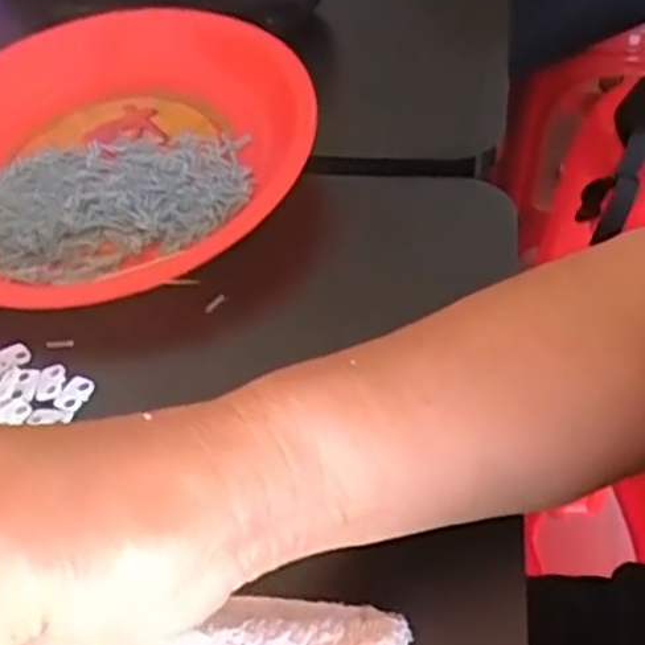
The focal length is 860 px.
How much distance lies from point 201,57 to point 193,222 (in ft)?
0.408

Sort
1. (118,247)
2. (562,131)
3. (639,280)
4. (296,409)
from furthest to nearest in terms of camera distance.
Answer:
(562,131) → (118,247) → (639,280) → (296,409)

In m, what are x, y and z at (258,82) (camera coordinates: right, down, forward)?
(-0.036, -0.135, 0.487)

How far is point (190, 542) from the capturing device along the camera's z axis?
0.213m

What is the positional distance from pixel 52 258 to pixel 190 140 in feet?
0.332

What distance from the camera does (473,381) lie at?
27.4 cm

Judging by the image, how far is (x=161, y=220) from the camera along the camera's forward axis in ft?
1.451

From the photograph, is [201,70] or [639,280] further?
[201,70]

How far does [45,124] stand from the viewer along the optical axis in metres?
0.506

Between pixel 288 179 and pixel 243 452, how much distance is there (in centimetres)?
23.2

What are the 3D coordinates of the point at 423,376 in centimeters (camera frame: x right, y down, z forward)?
(3.2, 1.7, 27.2)

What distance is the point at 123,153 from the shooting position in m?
0.475

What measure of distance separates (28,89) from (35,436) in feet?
1.147

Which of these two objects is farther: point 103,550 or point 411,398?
point 411,398

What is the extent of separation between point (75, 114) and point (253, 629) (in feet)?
1.095

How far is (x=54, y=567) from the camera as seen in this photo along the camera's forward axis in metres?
0.191

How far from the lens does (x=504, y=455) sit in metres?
0.279

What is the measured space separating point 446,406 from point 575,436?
0.165 feet

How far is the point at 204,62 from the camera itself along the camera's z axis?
0.507 m

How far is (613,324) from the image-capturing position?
29.5 cm

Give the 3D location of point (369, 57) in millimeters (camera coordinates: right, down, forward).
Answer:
(36, -205, 671)

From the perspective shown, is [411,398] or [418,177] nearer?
[411,398]

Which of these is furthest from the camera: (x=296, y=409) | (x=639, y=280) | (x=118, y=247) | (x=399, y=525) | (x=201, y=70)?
(x=201, y=70)
